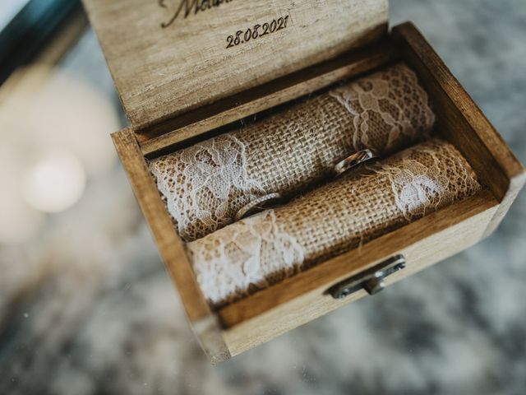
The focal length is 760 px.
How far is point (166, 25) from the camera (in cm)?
25.8
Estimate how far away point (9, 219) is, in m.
0.36
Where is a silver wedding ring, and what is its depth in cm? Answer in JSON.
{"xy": [256, 205], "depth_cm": 28.1}
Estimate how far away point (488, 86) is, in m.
0.37
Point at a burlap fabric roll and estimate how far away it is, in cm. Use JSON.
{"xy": [330, 219], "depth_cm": 27.3}
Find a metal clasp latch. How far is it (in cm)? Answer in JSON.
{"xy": [368, 278], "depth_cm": 26.6}
